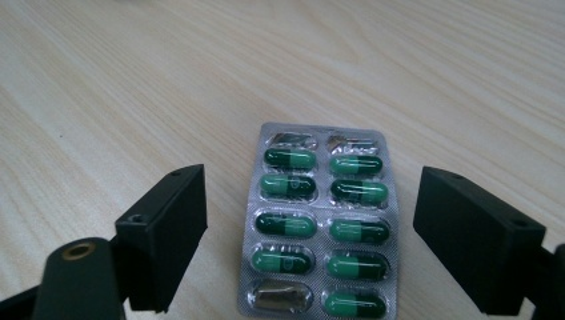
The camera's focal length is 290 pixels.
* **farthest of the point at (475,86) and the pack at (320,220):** The point at (475,86)
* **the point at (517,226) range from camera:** 6.2cm
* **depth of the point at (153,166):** 12.5cm
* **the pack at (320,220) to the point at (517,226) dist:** 5.7cm
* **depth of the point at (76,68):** 14.8cm
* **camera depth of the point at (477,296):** 7.0cm
